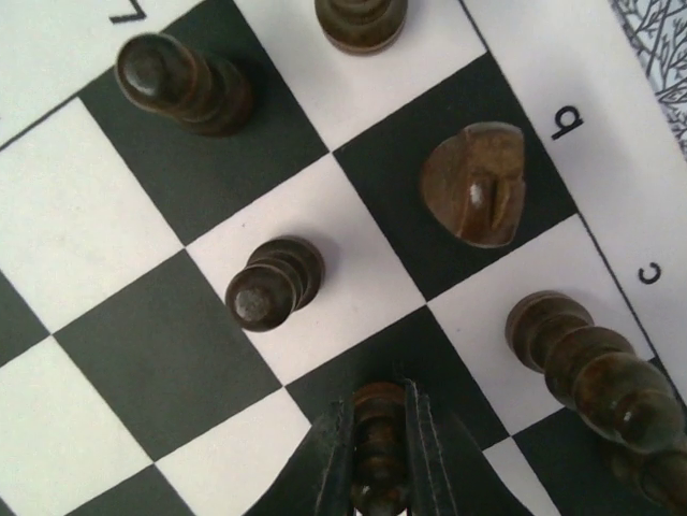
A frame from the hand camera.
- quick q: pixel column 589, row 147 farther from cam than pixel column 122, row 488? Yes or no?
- no
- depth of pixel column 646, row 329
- 0.094 m
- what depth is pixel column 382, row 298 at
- 0.098 m
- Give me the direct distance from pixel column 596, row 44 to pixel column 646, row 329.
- 0.060 m
